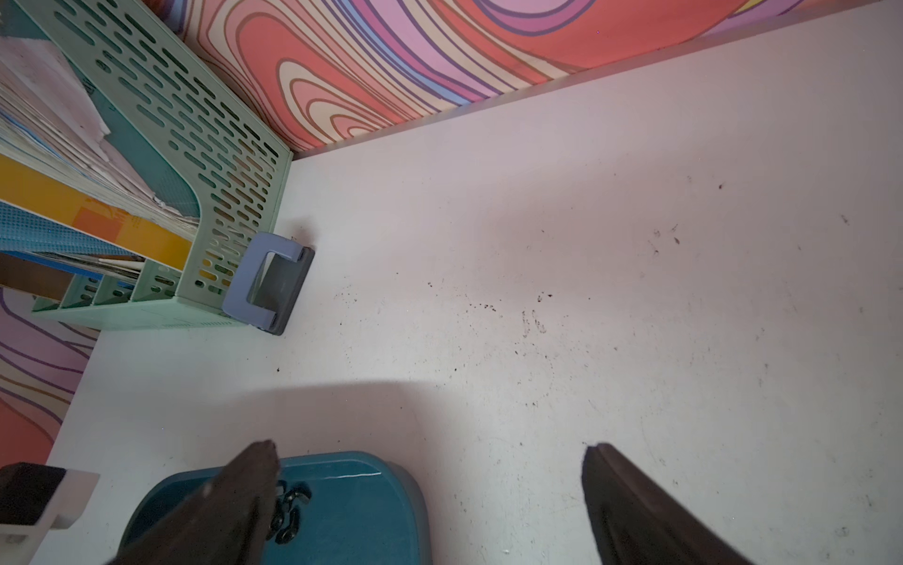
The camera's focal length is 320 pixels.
The horizontal offset in the image from the tool tip to the blue-grey hole punch at pixel column 273, row 284 is 20.7 cm left.
Projected onto the approach axis, the distance from the fingertips to the blue-grey hole punch at pixel column 273, row 284 comes to 29.0 cm.
